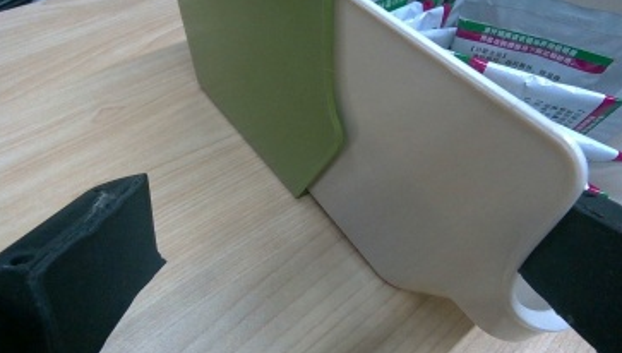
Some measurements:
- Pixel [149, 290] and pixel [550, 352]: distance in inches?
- Approximately 6.7 in.
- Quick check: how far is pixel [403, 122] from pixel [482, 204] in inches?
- Approximately 1.0 in.
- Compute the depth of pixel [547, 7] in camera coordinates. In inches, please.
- Approximately 6.1 in.
